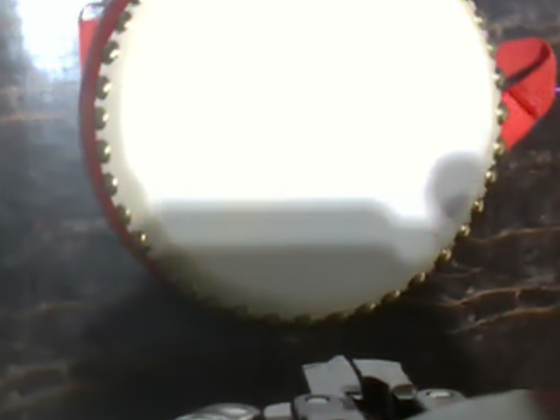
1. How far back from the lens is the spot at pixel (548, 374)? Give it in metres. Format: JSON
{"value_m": 0.466}
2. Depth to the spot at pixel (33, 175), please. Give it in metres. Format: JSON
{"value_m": 0.396}
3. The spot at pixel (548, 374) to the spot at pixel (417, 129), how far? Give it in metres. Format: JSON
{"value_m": 0.224}
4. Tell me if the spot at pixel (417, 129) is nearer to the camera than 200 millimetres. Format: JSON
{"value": false}
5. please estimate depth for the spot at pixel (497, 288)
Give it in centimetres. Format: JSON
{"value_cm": 45.2}
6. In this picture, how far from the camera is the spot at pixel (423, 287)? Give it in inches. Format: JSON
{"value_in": 17.5}
